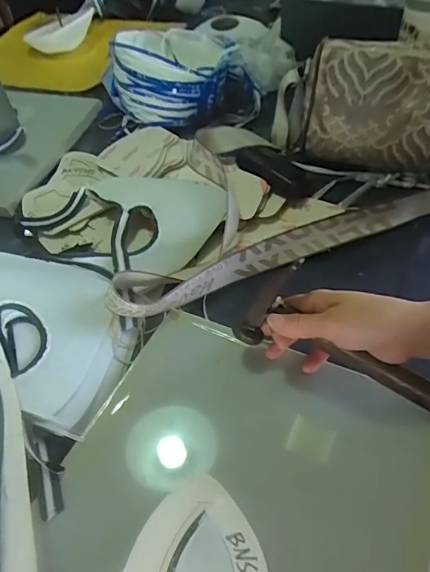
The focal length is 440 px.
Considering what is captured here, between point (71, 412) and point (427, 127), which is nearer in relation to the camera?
point (71, 412)

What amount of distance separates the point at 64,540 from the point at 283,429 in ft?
0.653

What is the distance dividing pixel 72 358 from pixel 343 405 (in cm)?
25.7

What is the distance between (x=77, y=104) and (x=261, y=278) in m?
0.505

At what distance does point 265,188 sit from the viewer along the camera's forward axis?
0.593 metres

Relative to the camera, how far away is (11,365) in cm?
40.0

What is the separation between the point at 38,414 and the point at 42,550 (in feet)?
0.364

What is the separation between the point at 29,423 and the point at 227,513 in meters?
0.190

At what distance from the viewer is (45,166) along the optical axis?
0.681 meters

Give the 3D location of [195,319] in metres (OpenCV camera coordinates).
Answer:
(-0.021, 0.037, 0.461)

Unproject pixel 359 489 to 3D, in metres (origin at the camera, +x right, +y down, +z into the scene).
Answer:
(0.115, 0.162, 0.340)

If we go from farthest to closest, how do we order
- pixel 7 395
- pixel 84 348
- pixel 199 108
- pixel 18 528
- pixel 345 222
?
1. pixel 199 108
2. pixel 345 222
3. pixel 84 348
4. pixel 7 395
5. pixel 18 528

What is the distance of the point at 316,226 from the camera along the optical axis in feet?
1.757

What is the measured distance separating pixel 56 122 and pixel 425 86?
0.554 m

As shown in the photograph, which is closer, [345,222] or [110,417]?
[110,417]

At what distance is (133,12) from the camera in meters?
1.144

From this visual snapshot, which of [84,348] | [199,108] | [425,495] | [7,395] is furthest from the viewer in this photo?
[199,108]

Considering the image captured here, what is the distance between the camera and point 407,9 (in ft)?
2.065

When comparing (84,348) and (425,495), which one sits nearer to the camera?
(425,495)

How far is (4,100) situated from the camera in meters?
0.647

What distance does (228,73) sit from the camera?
2.370ft

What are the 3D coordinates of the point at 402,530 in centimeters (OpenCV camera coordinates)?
(14.0, 18.4, 31.8)

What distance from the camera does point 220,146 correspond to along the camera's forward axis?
2.078 feet
